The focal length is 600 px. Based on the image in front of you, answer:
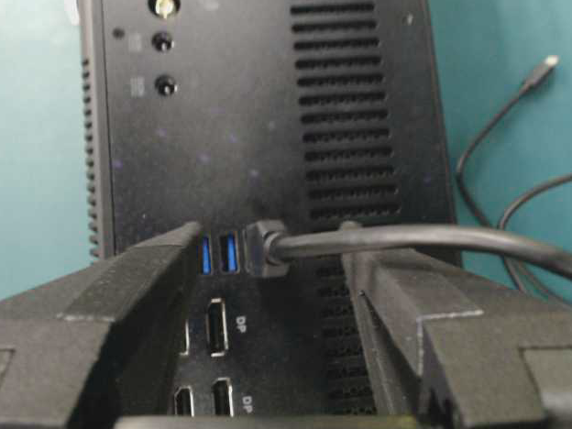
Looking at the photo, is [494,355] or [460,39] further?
[460,39]

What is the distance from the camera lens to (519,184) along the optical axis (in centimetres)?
40.4

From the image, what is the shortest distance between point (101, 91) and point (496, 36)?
310 millimetres

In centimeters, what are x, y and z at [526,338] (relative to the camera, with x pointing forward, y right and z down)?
(8.1, 3.3, 1.7)

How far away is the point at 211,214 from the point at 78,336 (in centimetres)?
11.6

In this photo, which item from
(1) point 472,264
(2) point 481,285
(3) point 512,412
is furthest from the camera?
(1) point 472,264

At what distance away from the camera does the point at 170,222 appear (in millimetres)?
191

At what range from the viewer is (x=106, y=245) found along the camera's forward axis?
18.8 cm

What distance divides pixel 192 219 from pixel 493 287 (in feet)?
0.371

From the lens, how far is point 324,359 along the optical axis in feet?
0.624

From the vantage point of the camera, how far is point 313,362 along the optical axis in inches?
7.47

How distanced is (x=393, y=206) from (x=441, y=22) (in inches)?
9.94

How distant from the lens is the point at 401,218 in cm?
19.9

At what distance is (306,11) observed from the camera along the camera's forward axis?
206 millimetres

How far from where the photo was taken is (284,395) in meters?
0.187

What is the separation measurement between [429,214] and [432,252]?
0.041ft

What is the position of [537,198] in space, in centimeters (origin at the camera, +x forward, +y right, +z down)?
(40.4, 17.0, -1.1)

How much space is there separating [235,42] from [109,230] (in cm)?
7.5

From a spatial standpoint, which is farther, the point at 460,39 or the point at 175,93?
the point at 460,39

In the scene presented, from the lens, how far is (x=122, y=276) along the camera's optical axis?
0.343ft

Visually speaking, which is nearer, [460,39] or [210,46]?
[210,46]

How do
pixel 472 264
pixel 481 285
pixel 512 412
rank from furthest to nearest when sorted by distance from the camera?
pixel 472 264 → pixel 481 285 → pixel 512 412

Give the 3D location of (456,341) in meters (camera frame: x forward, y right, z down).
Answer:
(0.080, 0.023, 0.017)
